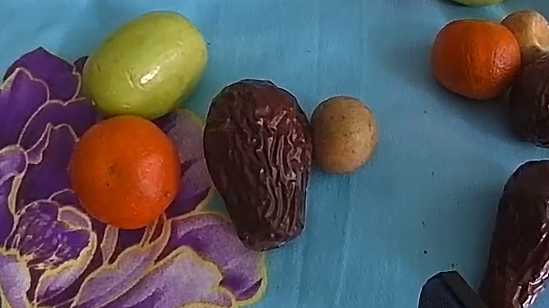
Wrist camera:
Which is smaller in the real world: the green fruit at (148,62) or the small brown fruit at (345,136)? the small brown fruit
For the big orange at (125,162), the stationary target, which direction must the small brown fruit at (345,136) be moved horizontally in the image? left
vertically in the picture, does the small brown fruit at (345,136) go down or up to reach the green fruit at (148,62)? up
Vertical direction only, in the image: which way is the green fruit at (148,62) from the big orange at (125,162), up or down? up
In the wrist camera image, does the green fruit at (148,62) need to be moved right or left to be at the small brown fruit at (345,136)? right
Compared with 0.02 m, is the big orange at (125,162) wider? (yes/no) yes
